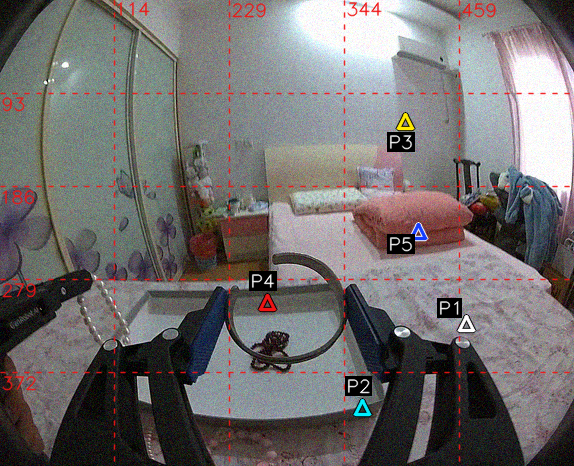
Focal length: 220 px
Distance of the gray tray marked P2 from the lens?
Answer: 0.136 metres.
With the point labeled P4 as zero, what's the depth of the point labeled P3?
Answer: 1.742 metres.
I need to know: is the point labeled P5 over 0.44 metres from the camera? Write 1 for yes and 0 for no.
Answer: 1
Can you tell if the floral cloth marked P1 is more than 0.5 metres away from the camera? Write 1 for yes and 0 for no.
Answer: 0
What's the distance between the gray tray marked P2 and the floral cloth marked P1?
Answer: 0.223 metres.
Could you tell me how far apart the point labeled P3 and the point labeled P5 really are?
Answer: 1.753 metres.
